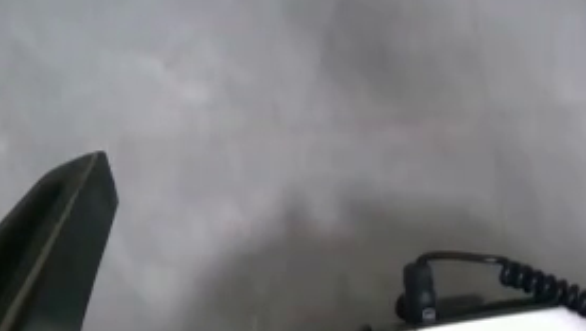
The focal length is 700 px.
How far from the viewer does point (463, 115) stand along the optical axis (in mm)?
814

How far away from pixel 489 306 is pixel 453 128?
11.94 inches

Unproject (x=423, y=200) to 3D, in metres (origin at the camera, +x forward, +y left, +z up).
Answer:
(0.794, -0.153, -0.042)

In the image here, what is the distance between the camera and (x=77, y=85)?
2.543 ft

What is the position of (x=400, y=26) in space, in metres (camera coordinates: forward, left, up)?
(0.823, -0.129, 0.163)

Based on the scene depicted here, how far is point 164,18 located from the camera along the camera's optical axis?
0.791 metres

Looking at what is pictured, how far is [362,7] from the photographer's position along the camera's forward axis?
82.1cm

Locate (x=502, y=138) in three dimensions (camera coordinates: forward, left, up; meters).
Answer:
(0.814, -0.250, 0.031)

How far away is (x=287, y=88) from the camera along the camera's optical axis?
798mm

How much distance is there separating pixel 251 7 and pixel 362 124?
183mm

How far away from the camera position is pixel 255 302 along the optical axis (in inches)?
29.95

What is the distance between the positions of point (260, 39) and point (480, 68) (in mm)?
264

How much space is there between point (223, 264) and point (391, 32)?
13.09 inches

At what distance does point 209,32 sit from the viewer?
798 mm

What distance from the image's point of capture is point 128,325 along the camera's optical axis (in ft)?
2.449

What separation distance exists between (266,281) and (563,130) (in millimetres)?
398

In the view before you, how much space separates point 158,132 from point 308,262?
22.1 centimetres

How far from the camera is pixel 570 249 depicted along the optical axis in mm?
804
